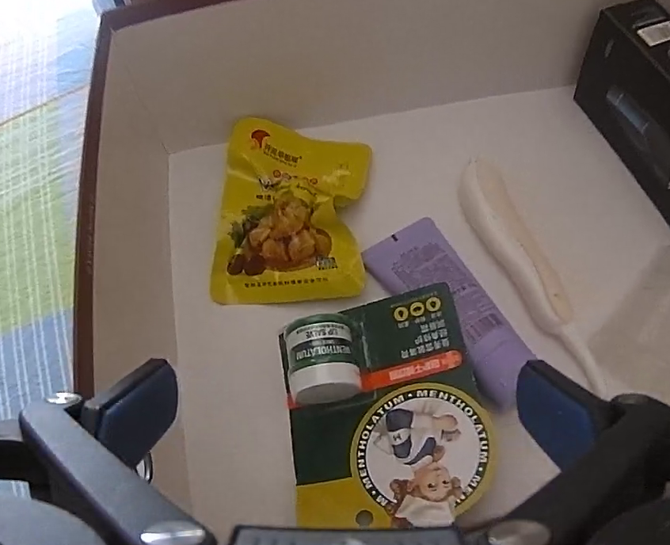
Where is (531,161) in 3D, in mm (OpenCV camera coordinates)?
(116, -64, 333)

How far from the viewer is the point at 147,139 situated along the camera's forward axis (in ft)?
1.000

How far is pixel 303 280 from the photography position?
29.4 centimetres

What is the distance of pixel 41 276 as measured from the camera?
1.056 ft

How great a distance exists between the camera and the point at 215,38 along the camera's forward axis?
0.277m

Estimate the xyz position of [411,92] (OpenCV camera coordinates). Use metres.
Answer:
(0.046, -0.107, 0.340)

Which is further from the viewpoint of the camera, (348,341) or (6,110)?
(6,110)

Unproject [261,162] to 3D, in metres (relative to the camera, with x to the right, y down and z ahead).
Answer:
(-0.041, -0.061, 0.325)

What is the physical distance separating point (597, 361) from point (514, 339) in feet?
0.181

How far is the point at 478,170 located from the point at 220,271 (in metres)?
0.151

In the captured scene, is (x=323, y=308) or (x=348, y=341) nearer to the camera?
(x=348, y=341)

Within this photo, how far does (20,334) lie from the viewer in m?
0.306

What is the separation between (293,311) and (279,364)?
1.13 inches

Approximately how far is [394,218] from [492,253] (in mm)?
57

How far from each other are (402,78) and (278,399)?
0.631ft

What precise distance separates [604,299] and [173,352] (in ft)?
0.744

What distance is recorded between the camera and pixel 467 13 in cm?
29.1

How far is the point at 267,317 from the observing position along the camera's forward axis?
0.302 m

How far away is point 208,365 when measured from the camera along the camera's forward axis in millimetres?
293

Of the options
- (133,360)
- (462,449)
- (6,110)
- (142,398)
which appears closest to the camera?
(142,398)

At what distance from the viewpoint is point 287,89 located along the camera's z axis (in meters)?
0.321

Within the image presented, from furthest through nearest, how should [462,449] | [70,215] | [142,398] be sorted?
[70,215] → [462,449] → [142,398]

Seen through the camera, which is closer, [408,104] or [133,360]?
[133,360]
